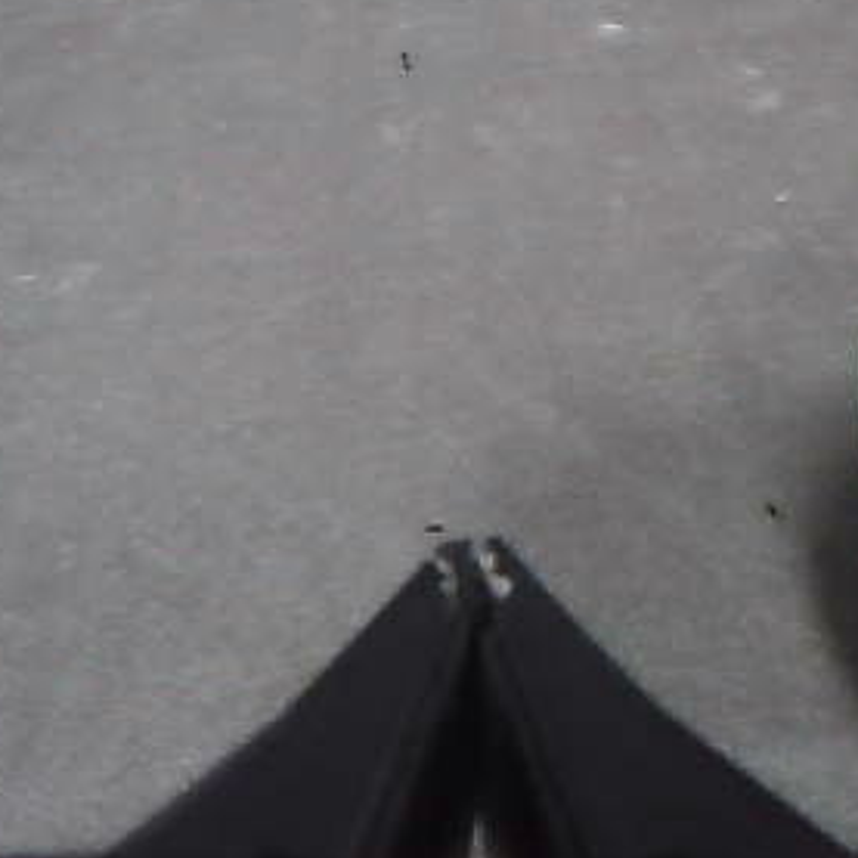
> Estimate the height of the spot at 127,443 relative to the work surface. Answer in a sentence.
It's 0.0 centimeters up.
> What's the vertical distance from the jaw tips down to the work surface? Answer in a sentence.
I'd estimate 11.8 centimeters.
